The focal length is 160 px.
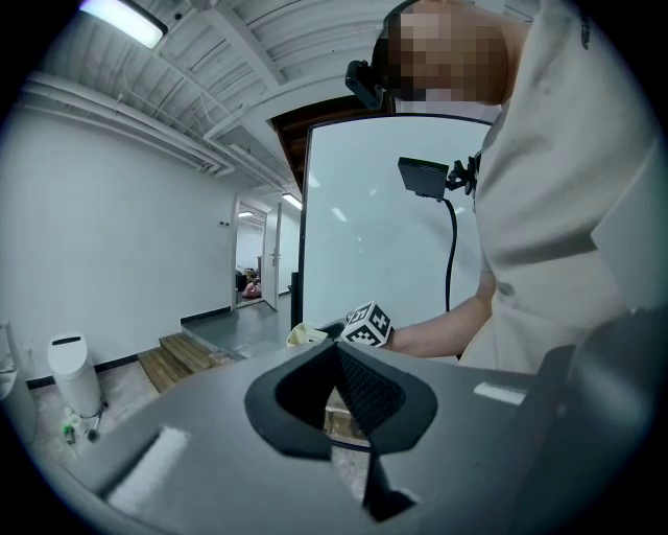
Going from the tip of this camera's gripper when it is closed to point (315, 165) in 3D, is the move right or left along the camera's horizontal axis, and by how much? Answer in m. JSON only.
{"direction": "left", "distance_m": 0.072}

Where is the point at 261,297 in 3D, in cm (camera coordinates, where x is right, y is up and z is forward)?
(-160.9, -66.3, 327.5)

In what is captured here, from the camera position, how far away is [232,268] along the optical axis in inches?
98.35

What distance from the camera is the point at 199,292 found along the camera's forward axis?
1.911m

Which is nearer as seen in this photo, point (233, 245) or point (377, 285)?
point (377, 285)

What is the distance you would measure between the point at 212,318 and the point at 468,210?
294.4 centimetres

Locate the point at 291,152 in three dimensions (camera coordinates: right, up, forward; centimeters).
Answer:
(-51.7, 141.0, 163.8)

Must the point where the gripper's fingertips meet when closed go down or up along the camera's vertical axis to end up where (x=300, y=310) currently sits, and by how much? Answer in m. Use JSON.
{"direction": "down", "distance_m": 0.091}

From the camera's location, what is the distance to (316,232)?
1.608 ft

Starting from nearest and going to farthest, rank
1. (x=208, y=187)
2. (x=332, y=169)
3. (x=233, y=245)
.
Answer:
(x=332, y=169) < (x=208, y=187) < (x=233, y=245)

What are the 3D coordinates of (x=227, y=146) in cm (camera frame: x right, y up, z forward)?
(-136.5, 153.9, 148.5)

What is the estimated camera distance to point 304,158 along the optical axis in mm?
1759

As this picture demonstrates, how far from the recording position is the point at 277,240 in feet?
9.548

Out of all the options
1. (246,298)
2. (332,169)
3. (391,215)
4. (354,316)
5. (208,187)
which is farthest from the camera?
(246,298)

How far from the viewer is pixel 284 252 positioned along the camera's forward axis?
11.032 ft

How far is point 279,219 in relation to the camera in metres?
2.912

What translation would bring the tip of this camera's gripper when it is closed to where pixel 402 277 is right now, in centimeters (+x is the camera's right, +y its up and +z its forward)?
(18.3, 2.5, 31.0)

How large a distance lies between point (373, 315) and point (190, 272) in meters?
2.558

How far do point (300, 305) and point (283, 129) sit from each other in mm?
1950

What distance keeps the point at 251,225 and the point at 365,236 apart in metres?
3.617

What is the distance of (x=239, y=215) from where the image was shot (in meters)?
2.968

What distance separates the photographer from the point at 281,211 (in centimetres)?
294.1

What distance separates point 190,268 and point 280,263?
5.769ft

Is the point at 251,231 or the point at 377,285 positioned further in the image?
the point at 251,231

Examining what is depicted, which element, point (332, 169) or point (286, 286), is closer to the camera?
point (332, 169)

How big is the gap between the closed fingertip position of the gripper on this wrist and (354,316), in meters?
0.241

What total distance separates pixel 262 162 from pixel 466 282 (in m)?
2.780
